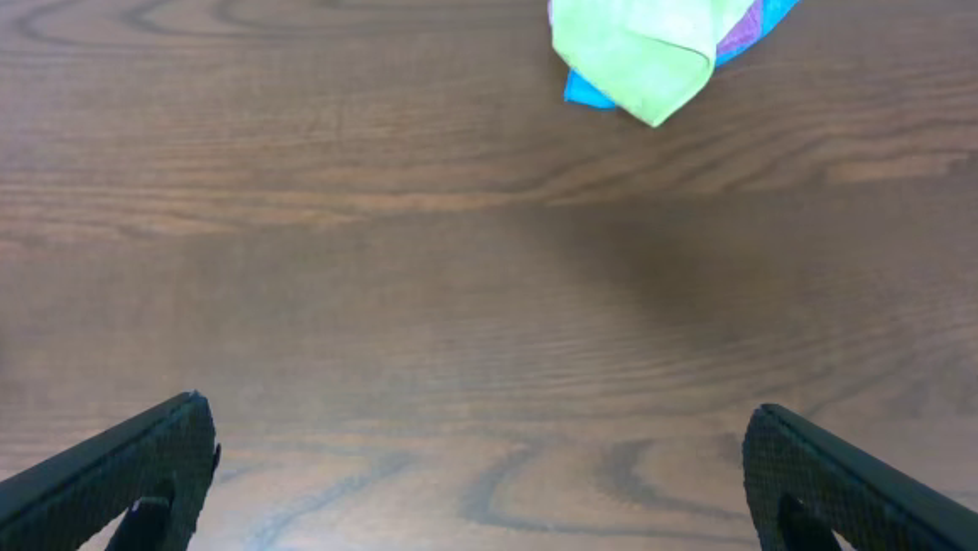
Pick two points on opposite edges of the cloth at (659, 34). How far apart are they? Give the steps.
Physical size ≈ 13.6 cm
Edges: (553, 34), (725, 34)
Apparent size = 725 - 553 = 172 px
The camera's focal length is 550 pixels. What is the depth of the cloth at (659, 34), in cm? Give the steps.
Distance = focal length * physical size / apparent size = 550 * 13.6 / 172 = 43.5 cm
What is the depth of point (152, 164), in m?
0.47
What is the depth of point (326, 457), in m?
0.37
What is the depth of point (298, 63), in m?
0.50
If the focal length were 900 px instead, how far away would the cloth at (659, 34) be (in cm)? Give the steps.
Distance = focal length * physical size / apparent size = 900 * 13.6 / 172 = 71.2 cm
